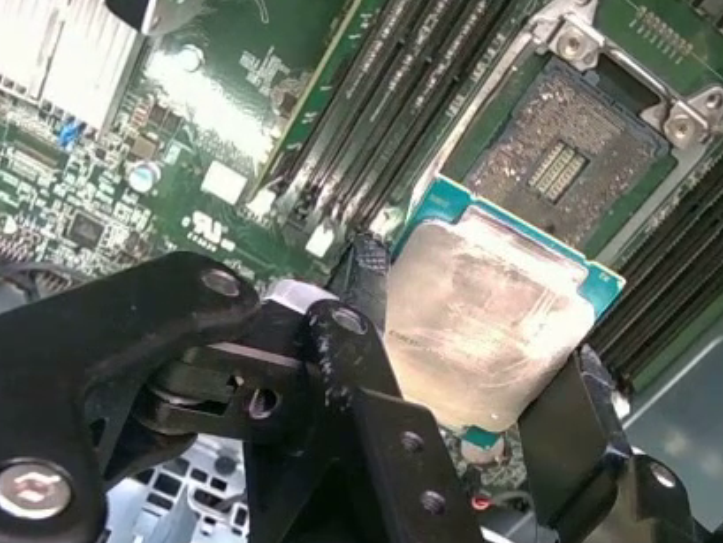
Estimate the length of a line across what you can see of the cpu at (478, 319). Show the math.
Real span ≈ 4.2 cm
Edge pixels: (389, 268), (561, 366)
Span in pixels = √((561 - 389)² + (366 - 268)²) = 198 px
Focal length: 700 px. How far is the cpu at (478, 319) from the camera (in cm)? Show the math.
Distance from the camera = focal length × real span / span in pixels = 700 × 4.2 / 198 = 14.8 cm
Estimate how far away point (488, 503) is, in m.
0.330
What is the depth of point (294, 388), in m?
0.106
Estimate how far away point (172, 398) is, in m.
0.098
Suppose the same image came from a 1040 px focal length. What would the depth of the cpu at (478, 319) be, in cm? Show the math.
Distance from the camera = focal length × real span / span in pixels = 1040 × 4.2 / 198 = 22.1 cm
